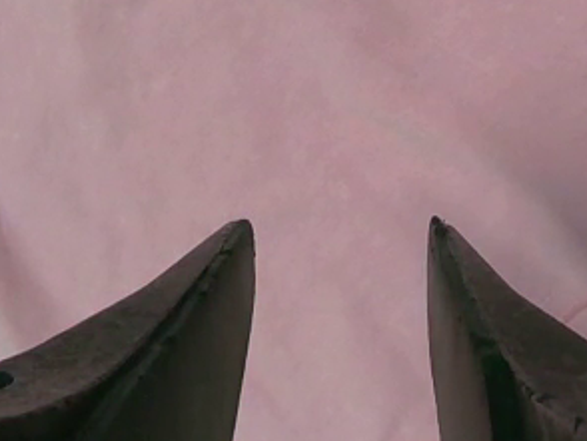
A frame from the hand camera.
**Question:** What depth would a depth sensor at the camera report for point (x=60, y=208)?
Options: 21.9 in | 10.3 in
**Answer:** 10.3 in

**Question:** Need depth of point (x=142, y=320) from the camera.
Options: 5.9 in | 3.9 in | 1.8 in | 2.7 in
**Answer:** 3.9 in

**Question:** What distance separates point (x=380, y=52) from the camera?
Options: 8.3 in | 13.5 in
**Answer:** 8.3 in

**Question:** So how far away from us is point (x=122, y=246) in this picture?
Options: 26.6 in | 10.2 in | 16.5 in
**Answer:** 10.2 in

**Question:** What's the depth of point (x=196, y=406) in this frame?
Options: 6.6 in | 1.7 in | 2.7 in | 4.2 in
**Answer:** 4.2 in

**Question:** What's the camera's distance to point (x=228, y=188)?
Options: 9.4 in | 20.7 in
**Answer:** 9.4 in

